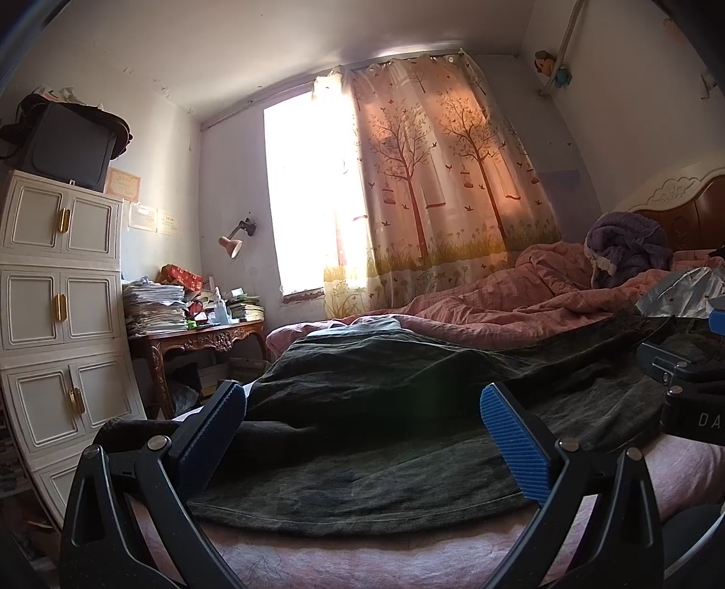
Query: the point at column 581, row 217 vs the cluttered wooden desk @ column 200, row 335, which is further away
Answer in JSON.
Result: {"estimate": "point at column 581, row 217"}
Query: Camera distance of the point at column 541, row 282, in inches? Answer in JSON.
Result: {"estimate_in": 35.7}
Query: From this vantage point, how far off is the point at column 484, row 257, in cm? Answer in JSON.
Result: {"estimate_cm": 140.0}
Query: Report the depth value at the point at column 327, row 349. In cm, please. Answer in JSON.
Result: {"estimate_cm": 49.3}
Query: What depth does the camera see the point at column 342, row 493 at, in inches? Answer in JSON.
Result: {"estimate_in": 9.0}
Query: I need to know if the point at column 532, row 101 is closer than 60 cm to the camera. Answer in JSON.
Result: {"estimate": false}
